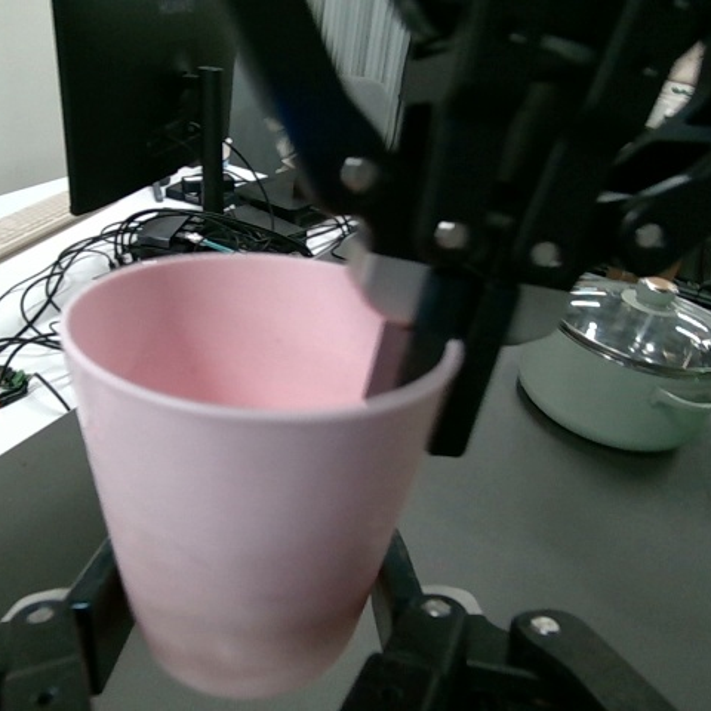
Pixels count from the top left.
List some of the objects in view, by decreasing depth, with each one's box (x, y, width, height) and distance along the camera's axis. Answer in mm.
black plastic part: [135, 213, 62, 37], 1043 mm
black plastic part: [198, 67, 27, 146], 935 mm
black monitor: [52, 0, 184, 215], 880 mm

